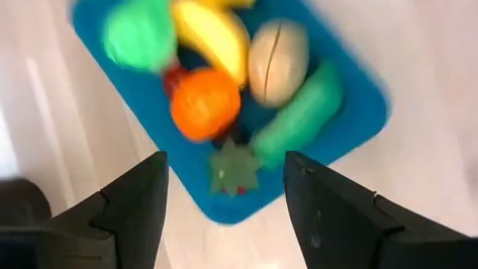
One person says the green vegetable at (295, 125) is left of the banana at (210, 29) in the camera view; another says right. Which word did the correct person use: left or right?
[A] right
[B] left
[A]
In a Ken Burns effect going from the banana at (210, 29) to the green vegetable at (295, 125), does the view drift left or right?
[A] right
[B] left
[A]
